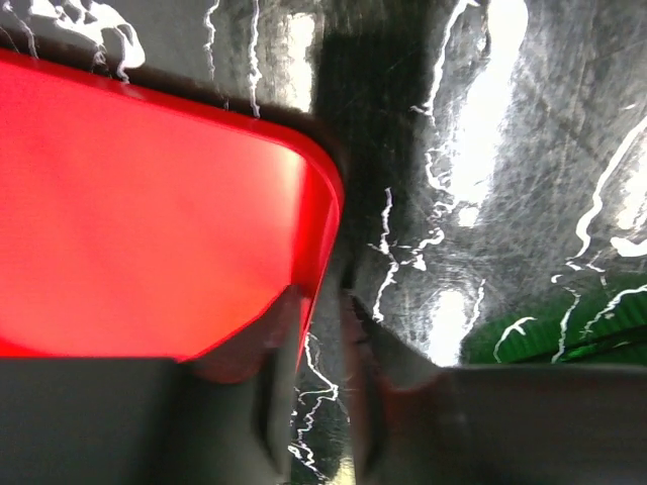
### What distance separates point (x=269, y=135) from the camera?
108 millimeters.

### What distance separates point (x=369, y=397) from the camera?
79 millimeters.

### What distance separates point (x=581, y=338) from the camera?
147 millimeters.

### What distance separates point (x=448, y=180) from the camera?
118 millimeters.

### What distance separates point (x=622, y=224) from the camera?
117 millimeters.

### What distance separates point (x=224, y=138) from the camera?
119 millimeters.

